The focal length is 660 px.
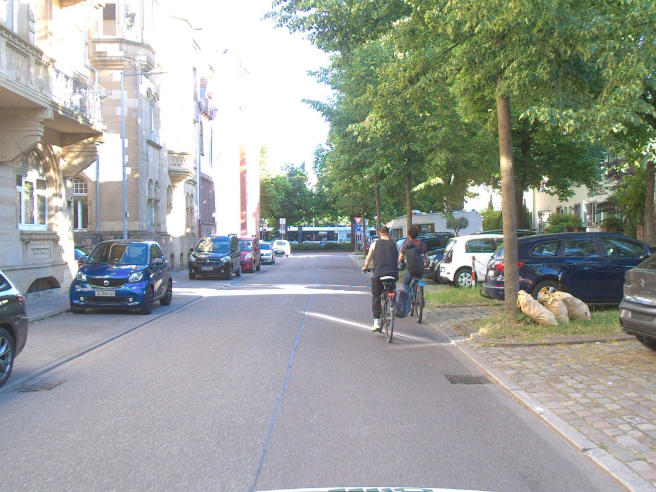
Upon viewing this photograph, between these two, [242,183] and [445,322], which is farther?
[242,183]

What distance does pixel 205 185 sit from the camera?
41.5 m

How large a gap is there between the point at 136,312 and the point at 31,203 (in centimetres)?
466

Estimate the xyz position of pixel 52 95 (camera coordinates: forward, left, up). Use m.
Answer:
(14.82, 6.10, 3.18)

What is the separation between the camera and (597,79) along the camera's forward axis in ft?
30.2

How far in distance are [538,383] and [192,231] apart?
105 feet

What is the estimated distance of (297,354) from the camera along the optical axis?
9.03 m

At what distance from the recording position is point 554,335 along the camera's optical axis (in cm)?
971

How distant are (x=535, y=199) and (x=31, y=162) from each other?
140ft

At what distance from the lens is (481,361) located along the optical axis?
338 inches

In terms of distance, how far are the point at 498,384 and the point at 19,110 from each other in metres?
12.1

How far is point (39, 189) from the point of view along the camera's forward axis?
17906 millimetres

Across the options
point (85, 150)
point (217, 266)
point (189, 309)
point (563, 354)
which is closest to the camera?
point (563, 354)

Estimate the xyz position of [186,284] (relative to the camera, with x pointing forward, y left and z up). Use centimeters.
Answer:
(2357, 500, -130)

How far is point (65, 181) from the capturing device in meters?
18.5

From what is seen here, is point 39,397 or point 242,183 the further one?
point 242,183

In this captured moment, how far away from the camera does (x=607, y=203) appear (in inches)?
1274

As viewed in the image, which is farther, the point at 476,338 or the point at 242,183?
the point at 242,183

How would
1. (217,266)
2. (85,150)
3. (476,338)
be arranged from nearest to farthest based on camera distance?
(476,338)
(85,150)
(217,266)

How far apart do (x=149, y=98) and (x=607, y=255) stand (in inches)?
830

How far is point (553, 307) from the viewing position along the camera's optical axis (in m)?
10.5

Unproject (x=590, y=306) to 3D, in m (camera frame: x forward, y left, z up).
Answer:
(13.19, -5.28, -1.16)

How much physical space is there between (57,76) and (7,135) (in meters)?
1.74
